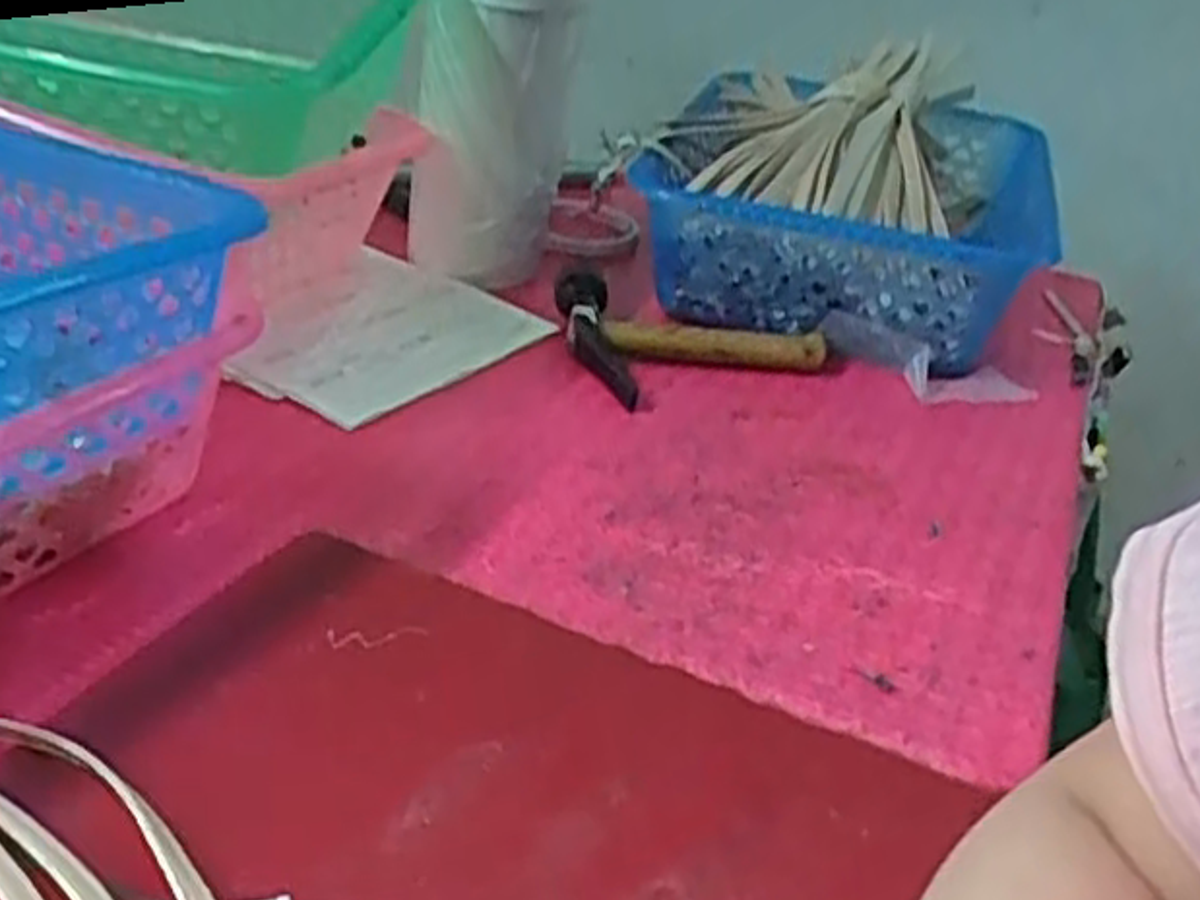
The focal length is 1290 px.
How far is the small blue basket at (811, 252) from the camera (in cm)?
84.6
